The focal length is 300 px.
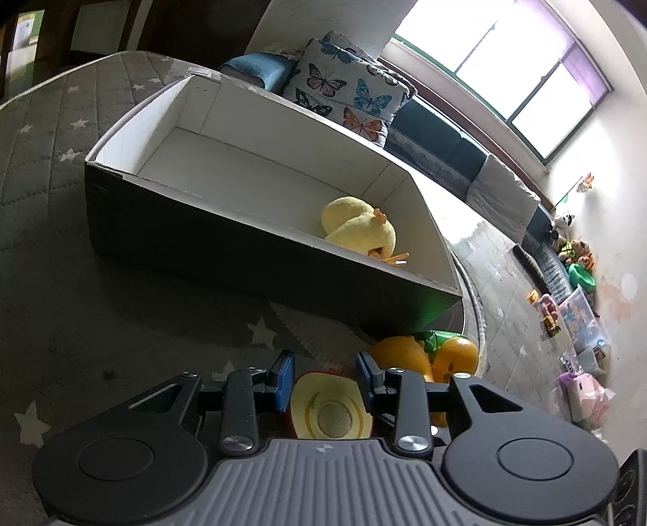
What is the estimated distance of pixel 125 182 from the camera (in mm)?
120

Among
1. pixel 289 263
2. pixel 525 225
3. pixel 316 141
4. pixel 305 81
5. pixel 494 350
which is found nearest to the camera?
pixel 289 263

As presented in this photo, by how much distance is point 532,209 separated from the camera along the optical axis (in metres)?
1.764

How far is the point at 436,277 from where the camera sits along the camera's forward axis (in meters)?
0.249

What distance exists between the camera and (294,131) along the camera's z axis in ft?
0.943

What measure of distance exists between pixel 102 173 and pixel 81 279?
74 millimetres

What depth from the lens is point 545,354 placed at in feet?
1.364

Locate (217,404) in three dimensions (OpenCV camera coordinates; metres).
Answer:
(-0.036, 0.040, 0.091)

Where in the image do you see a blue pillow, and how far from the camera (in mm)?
(259, 68), 957 mm

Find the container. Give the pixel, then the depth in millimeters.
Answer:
[170,211], 138 millimeters

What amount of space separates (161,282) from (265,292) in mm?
72

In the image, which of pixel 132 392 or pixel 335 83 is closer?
pixel 132 392

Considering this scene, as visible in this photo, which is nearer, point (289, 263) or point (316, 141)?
point (289, 263)

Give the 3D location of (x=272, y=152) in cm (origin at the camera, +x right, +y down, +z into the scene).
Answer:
(-5.7, -14.5, 30.4)

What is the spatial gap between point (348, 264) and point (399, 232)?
0.165 metres

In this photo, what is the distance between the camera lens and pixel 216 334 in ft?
0.584

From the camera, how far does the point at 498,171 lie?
1.689 metres

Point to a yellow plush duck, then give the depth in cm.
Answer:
(358, 228), 23.5 cm

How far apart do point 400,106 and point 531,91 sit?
172.2 centimetres

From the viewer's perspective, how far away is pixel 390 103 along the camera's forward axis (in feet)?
4.463
